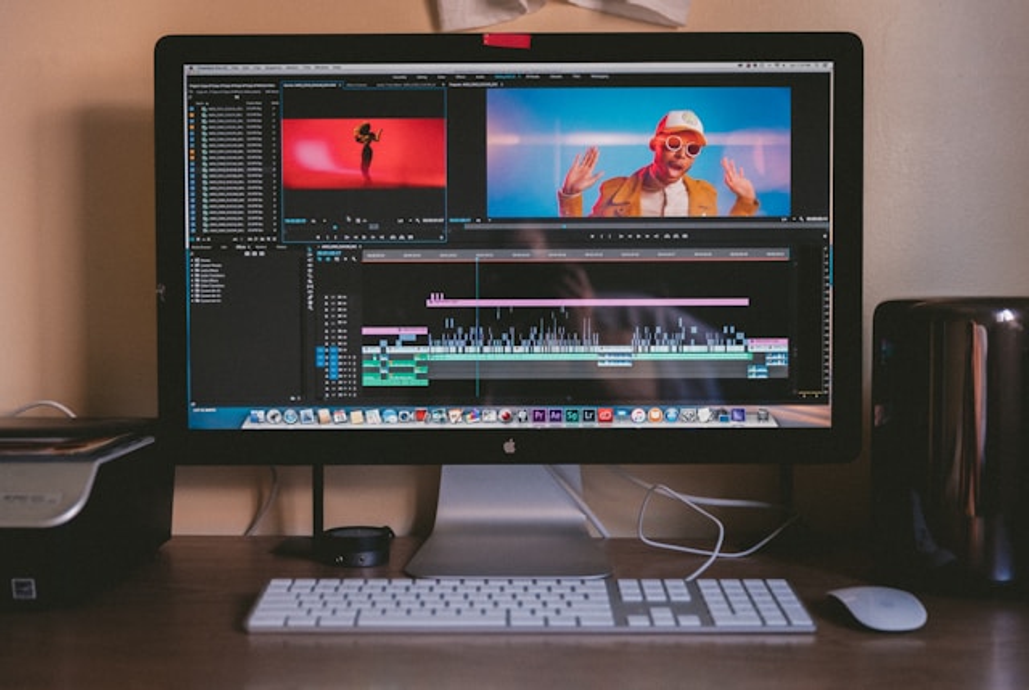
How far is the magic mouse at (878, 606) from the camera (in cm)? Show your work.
Opposite edges: (829, 595), (922, 603)
True span ≈ 8.3 cm
Span in the image = sqrt((922 - 829)^2 + (603 - 595)^2) = 93 px
Focal length ≈ 950 px
Depth = focal length * true span / span in the image = 950 * 8.3 / 93 = 84.8 cm
